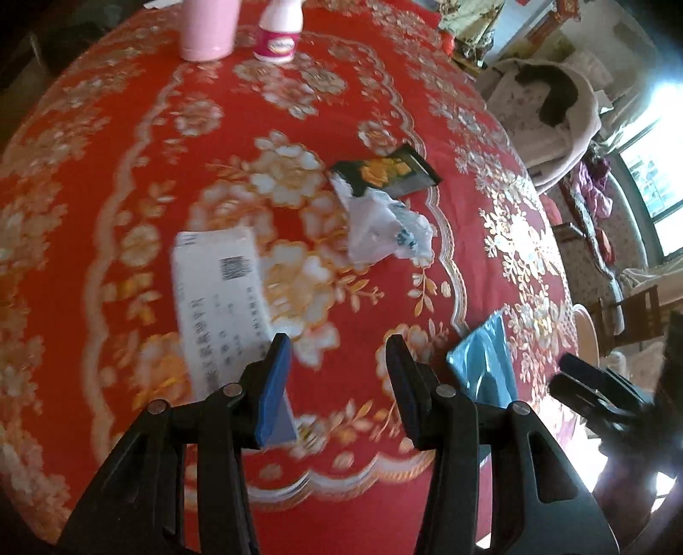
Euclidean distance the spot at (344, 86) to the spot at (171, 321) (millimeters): 288
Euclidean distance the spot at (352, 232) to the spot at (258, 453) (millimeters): 139
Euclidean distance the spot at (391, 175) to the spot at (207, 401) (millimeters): 180
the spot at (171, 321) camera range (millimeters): 126
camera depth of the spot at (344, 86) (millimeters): 241
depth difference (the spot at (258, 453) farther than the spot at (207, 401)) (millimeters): 49
